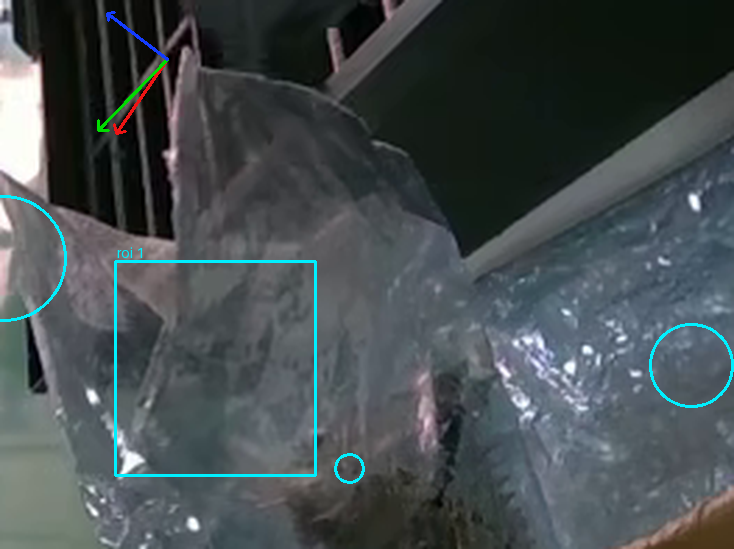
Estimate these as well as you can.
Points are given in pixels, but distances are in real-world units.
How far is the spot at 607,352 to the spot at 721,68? ~12.8 centimeters
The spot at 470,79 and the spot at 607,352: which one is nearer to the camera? The spot at 470,79
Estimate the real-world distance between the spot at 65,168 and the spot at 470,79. ~38.5 centimeters
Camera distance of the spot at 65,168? ~72.6 centimeters
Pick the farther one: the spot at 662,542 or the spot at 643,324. The spot at 643,324
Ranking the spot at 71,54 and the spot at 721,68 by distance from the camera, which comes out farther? The spot at 71,54
